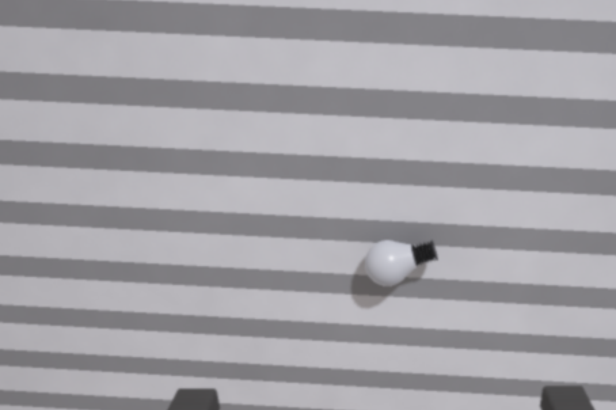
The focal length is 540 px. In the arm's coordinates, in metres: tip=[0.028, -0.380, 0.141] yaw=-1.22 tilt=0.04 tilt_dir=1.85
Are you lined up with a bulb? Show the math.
Bulb: pixel (396, 259)
Where the gripper would land: (388, 191)
Gap right in the picture ≈ 0.004 m
Gap up in the picture ≈ -0.030 m
Picture right, in the arm's axes = (cos(yaw), sin(yaw)) = (cos(-1.22), sin(-1.22)) = (0.344, -0.939)
Picture up, in the arm's axes = (-sin(yaw), cos(yaw)) = (0.939, 0.344)
Move = gap right * picture right + gap up * picture up = 0.004 * (0.344, -0.939) + (-0.030) * (0.939, 0.344) = (-0.027, -0.014) m
Goal = tip + move = (0.028, -0.380) + (-0.027, -0.014) = (0.001, -0.394) m
Length of the move = sqrt((-0.027)^2 + (-0.014)^2) = 0.030 m
Lined up (within 0.02 m)? 0.030 >= 0.02, so no
